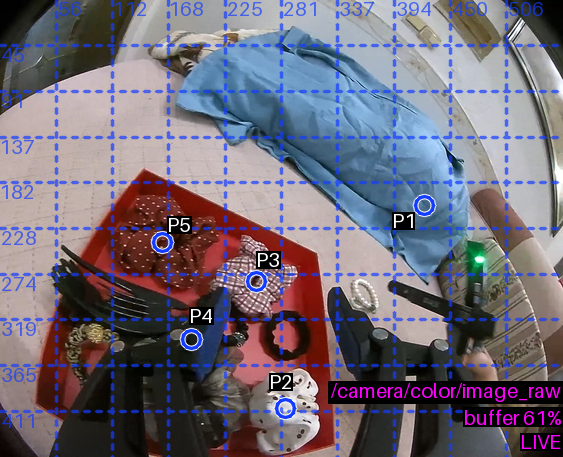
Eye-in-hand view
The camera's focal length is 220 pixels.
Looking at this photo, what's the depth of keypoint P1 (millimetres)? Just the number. 530
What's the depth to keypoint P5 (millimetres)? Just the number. 157
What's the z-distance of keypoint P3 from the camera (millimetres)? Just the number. 215
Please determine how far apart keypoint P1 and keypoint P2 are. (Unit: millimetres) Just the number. 631
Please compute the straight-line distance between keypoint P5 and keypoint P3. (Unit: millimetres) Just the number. 101
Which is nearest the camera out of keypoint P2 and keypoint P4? keypoint P4
